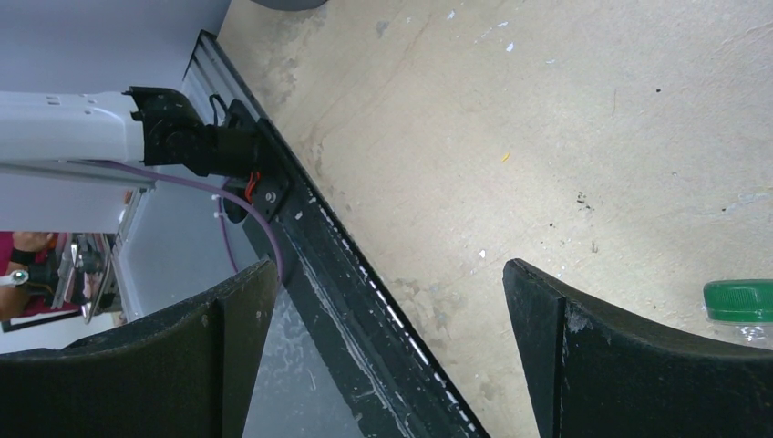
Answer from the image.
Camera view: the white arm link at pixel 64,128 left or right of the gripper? I'd say left.
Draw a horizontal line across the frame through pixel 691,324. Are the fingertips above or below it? In the frame, the fingertips are above pixel 691,324.
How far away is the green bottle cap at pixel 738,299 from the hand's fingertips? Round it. Looks like 17 centimeters.
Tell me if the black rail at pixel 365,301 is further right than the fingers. no
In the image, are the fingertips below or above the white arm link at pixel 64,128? In the image, the fingertips are below the white arm link at pixel 64,128.
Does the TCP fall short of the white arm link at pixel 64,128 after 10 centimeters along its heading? yes
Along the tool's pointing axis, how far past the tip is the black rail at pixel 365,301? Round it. Roughly 11 centimeters ahead of the tips.
